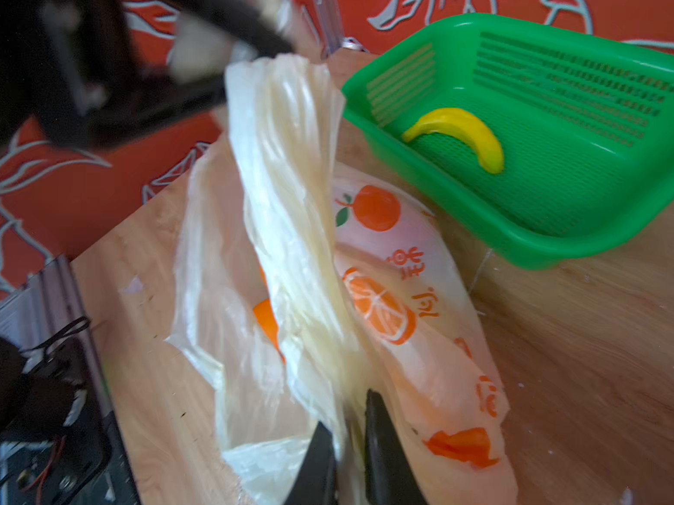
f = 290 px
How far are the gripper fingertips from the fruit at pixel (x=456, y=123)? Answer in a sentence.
The fruit at pixel (x=456, y=123) is located 40.7 cm from the end effector's fingertips.
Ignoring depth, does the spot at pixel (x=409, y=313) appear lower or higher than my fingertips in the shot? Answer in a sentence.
In the shot, the spot at pixel (x=409, y=313) appears higher than the fingertips.
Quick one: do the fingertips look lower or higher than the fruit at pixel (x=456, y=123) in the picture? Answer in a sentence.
The fingertips are lower in the picture.
